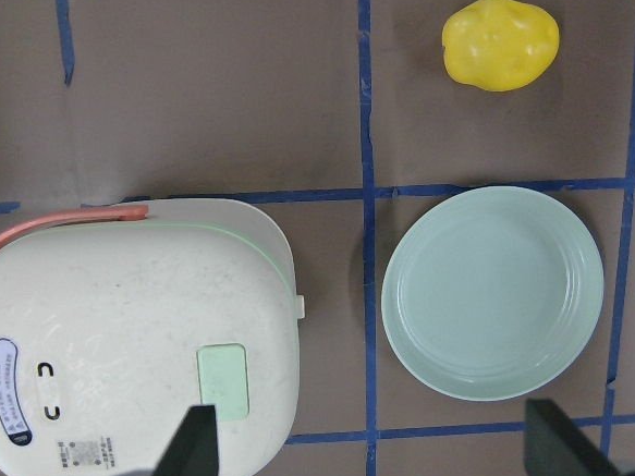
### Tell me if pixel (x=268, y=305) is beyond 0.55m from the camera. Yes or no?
No

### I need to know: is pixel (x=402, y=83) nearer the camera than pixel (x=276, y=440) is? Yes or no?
No

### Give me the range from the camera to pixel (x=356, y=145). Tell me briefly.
Maybe 0.436m.

